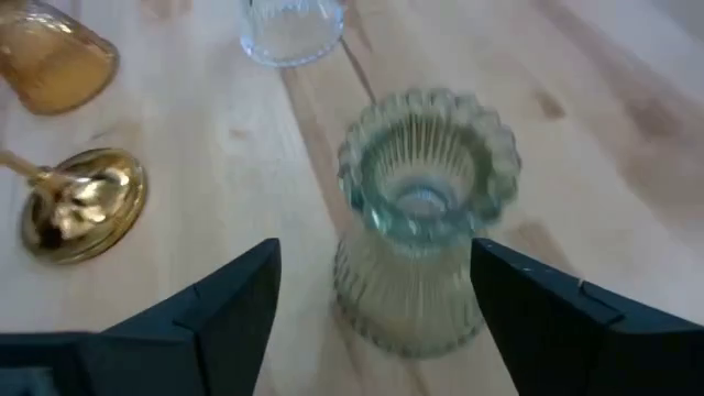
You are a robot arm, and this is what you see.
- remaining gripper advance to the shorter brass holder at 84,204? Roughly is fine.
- 7 cm
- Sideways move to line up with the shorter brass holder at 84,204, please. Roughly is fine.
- 14 cm left
